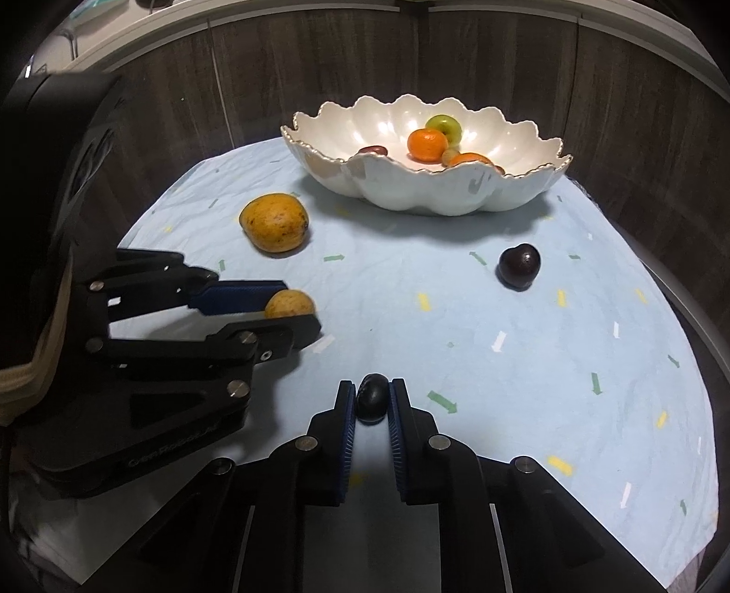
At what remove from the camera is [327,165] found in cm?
18.3

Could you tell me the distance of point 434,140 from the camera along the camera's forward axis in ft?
0.881

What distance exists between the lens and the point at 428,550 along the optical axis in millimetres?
75

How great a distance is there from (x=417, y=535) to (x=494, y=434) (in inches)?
2.20

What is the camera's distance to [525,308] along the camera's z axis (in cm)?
15.5

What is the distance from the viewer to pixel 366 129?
32.8 centimetres

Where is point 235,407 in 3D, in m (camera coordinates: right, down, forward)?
(-0.040, 0.034, 0.076)

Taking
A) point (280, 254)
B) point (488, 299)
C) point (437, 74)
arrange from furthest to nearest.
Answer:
point (437, 74), point (280, 254), point (488, 299)

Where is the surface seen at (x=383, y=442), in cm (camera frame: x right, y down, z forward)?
(0.8, 6.3, 11.1)

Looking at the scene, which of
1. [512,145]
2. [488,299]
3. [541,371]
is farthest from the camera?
[512,145]

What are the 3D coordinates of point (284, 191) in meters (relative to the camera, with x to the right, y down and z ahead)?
(-0.084, -0.110, 0.273)

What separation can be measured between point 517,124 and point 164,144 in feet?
1.848

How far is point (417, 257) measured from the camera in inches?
7.53

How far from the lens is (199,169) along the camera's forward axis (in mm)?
357

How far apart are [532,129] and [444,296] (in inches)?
10.31

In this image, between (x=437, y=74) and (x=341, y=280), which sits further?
(x=437, y=74)

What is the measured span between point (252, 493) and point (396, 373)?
89mm

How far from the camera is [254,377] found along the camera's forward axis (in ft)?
0.446

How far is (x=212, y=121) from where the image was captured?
0.394 meters

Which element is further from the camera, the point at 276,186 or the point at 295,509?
the point at 276,186

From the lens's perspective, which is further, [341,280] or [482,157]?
[482,157]

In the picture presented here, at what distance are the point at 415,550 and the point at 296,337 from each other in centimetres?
10.9

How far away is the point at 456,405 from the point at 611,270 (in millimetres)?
186
